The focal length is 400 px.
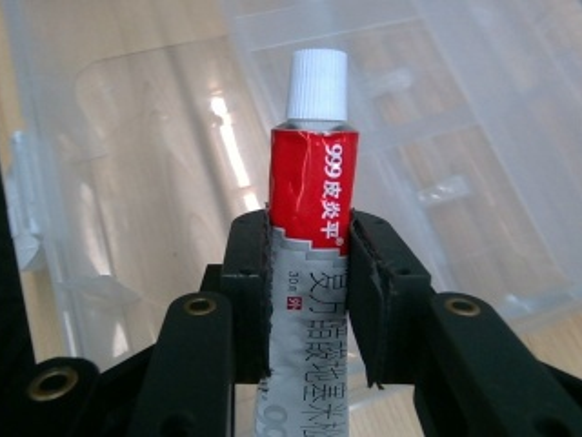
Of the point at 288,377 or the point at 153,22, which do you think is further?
the point at 153,22

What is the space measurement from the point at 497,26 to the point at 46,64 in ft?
1.445

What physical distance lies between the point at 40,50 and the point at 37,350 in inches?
9.90

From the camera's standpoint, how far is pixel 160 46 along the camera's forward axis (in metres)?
0.351

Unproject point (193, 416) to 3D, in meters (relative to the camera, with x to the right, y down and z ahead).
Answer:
(-0.012, 0.025, 0.049)

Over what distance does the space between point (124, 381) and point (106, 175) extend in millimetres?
276

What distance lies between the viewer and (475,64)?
397mm

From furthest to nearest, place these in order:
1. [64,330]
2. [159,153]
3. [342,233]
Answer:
1. [159,153]
2. [64,330]
3. [342,233]

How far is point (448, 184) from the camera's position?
0.350m

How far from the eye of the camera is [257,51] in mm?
364

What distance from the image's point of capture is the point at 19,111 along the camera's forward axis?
0.312 m

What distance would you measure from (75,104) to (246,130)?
0.144m

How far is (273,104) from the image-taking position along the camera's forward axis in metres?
0.349

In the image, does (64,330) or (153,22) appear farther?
(153,22)

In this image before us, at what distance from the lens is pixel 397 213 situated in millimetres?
334

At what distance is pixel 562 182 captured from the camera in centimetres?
36.9

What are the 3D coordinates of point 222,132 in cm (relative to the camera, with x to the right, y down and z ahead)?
(-5.8, -7.3, 33.4)

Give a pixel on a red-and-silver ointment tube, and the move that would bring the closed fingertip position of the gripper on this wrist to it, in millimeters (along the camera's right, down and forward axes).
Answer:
(315,192), offset (2, -12, -21)
